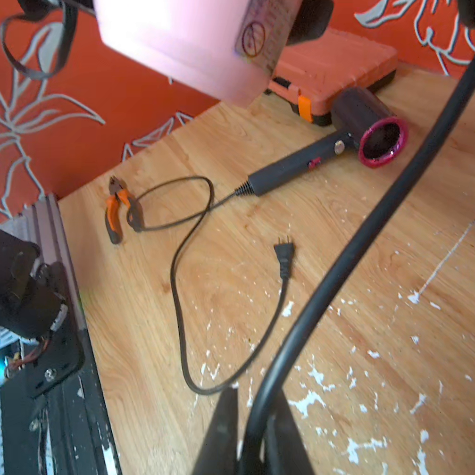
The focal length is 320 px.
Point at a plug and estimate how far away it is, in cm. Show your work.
Position in the image: (285, 246)
Edges: (284, 241), (284, 280)
Span in pixels = 280 − 241 = 39 px
Physical span ≈ 4.8 cm
Distance = focal length × physical span ÷ span in pixels = 320 × 4.8 ÷ 39 = 39.4 cm
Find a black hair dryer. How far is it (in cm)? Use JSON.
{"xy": [370, 132], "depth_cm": 44.0}
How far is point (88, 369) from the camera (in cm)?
40.2
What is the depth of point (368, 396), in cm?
30.5
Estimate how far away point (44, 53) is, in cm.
56.1
